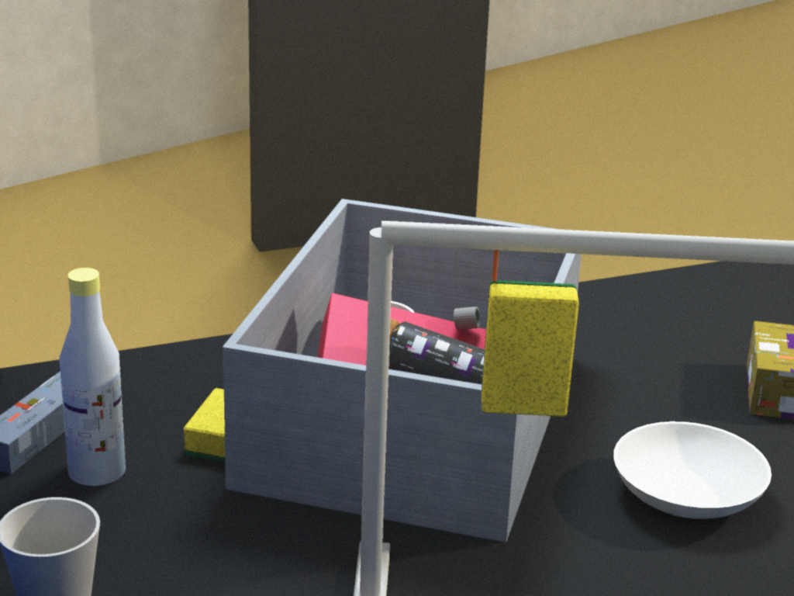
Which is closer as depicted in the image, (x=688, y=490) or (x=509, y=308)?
(x=509, y=308)

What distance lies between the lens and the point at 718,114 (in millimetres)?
4887

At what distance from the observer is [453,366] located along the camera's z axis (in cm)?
151.0

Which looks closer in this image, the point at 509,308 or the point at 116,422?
the point at 509,308

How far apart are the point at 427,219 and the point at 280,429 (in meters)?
0.401

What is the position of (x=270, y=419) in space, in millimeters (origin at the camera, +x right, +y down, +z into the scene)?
(-127, 123, 1481)

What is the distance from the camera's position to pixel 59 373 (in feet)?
5.456

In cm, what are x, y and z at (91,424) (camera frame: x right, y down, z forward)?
(-31.2, 13.0, 149.9)

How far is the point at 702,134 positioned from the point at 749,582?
3440 millimetres

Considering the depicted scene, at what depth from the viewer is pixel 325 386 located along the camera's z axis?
1447 mm

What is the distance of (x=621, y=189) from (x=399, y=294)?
2.542m

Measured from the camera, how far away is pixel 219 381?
1734 millimetres

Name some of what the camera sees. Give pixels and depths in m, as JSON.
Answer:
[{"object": "cap", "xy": [467, 318], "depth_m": 1.625}, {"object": "sponge", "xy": [529, 348], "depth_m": 1.213}]

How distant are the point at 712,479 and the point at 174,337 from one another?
1.991m

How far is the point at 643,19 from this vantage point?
18.663ft

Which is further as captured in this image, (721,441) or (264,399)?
(721,441)

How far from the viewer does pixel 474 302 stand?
180.6 centimetres

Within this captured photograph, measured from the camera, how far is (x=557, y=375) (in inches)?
48.16
